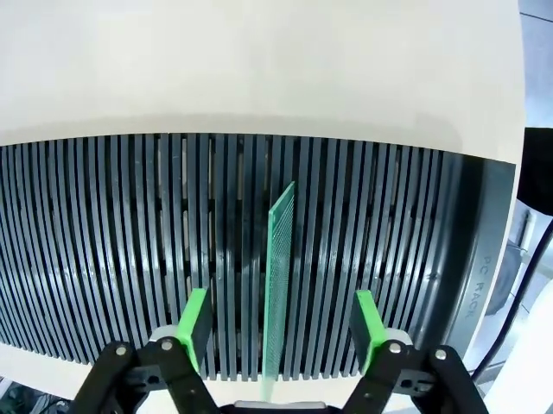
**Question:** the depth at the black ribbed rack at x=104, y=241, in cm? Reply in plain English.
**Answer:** The estimated depth of the black ribbed rack at x=104, y=241 from the camera is 17.6 centimetres.

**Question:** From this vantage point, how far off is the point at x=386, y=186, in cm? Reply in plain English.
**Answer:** Looking through the camera, the point at x=386, y=186 is about 17.7 centimetres away.

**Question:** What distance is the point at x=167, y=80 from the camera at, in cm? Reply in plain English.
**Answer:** The distance from the camera to the point at x=167, y=80 is 17.2 centimetres.

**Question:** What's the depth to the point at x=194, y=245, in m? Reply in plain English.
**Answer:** The z-distance from the camera to the point at x=194, y=245 is 0.179 metres.

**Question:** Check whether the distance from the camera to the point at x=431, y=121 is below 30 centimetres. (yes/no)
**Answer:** yes

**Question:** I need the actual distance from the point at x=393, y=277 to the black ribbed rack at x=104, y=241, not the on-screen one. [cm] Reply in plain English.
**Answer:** Between the point at x=393, y=277 and the black ribbed rack at x=104, y=241, the distance is 19.2 centimetres.

